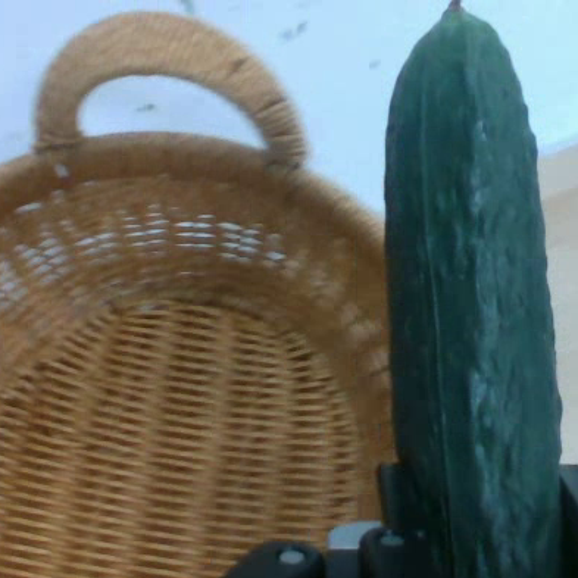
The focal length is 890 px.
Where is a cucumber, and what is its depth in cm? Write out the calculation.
Pixel: (472, 353)
Endpoints: (391, 333), (551, 323)
Apparent span = sqrt((551 - 391)^2 + (333 - 323)^2) = 160 px
Real span ≈ 3.0 cm
Distance = focal length * real span / apparent span = 890 * 3.0 / 160 = 16.7 cm
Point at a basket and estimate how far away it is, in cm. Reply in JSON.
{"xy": [125, 359], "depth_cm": 40.9}
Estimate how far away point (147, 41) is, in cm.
32.2
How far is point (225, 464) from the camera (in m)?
0.394
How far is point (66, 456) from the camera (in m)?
0.400
